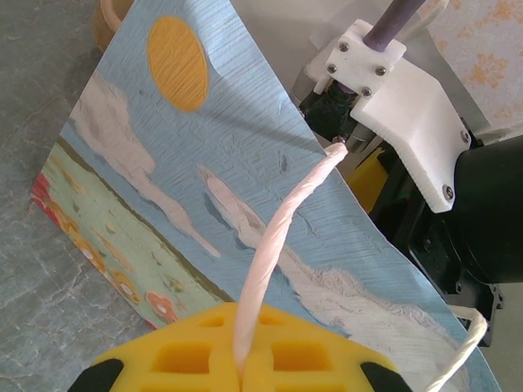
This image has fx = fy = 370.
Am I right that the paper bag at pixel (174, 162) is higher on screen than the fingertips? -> yes
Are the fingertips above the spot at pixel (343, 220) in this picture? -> no
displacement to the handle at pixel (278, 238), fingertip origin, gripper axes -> right 0.8 cm, up 2.8 cm and back 0.5 cm
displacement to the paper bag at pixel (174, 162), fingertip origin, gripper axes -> left 2.7 cm, up 1.3 cm and forward 7.0 cm
